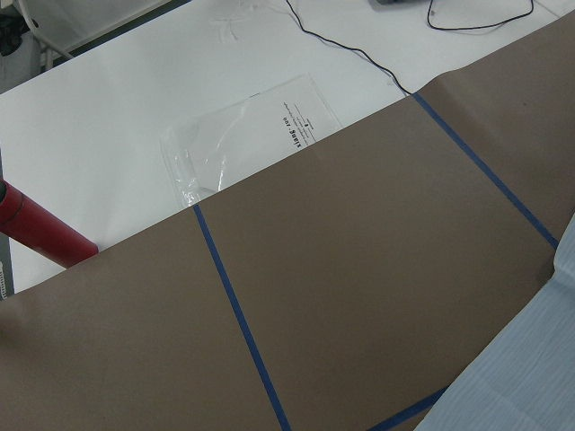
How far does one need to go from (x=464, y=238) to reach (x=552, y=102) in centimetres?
27.0

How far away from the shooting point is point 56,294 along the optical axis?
638 millimetres

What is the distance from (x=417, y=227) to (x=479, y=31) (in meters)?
0.543

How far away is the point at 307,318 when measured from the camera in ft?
1.787

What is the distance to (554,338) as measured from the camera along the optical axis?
475 millimetres

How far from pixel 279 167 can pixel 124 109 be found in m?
0.493

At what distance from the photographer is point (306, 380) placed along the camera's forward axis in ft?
1.670

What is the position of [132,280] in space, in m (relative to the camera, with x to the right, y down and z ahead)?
(-0.232, 0.093, 0.623)

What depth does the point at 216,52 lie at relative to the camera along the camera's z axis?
0.991 m

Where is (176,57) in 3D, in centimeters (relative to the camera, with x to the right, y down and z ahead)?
(-27.0, -39.1, 101.3)

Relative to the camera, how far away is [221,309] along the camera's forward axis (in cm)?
57.5

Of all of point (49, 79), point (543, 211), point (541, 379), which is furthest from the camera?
point (49, 79)

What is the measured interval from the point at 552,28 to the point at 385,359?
61.7 centimetres

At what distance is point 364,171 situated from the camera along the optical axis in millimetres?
633

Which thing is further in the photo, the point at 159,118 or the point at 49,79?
the point at 49,79

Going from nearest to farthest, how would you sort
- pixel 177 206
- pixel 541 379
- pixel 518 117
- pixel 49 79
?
pixel 541 379
pixel 518 117
pixel 177 206
pixel 49 79

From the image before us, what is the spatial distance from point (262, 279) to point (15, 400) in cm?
37.7

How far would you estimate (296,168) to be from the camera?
26.05 inches

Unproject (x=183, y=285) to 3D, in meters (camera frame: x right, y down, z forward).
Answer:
(-0.150, 0.097, 0.603)

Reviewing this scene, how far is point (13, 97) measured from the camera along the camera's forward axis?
3.480 ft

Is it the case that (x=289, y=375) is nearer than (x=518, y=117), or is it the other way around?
(x=289, y=375)

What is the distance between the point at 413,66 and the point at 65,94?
82.3 cm

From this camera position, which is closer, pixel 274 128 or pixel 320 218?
pixel 320 218
